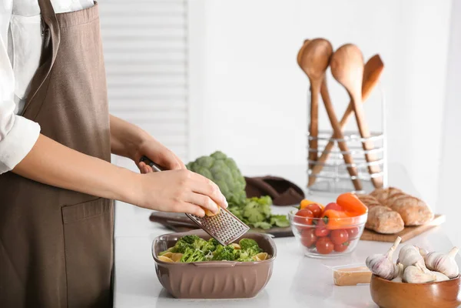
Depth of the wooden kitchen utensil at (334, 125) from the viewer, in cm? Around 206cm.
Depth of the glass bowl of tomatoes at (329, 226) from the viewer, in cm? Around 166cm.
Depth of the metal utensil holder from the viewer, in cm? Around 213cm.
